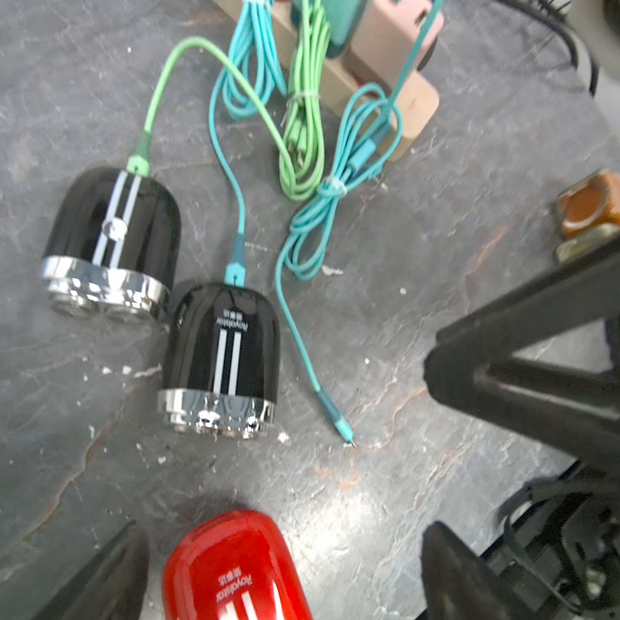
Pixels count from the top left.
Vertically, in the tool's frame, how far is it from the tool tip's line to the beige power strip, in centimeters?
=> 11 up
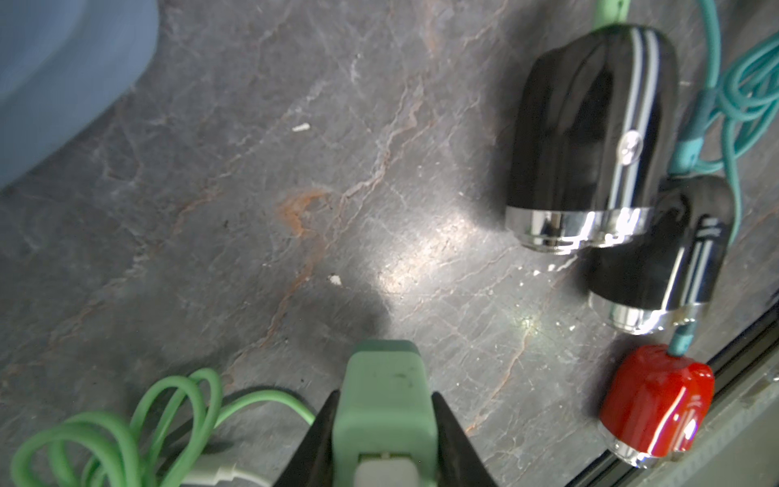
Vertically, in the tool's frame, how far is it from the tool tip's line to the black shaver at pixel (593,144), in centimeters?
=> 8 up
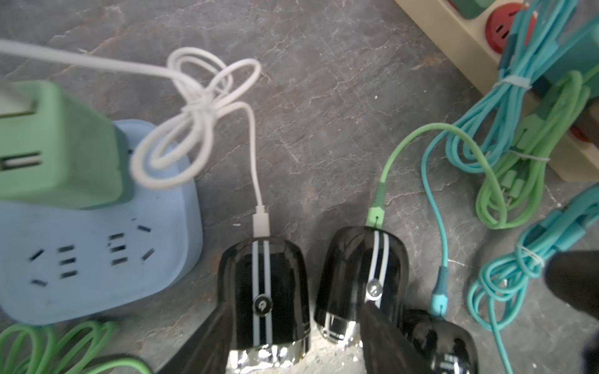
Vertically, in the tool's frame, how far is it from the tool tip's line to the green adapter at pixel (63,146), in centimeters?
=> 7 up
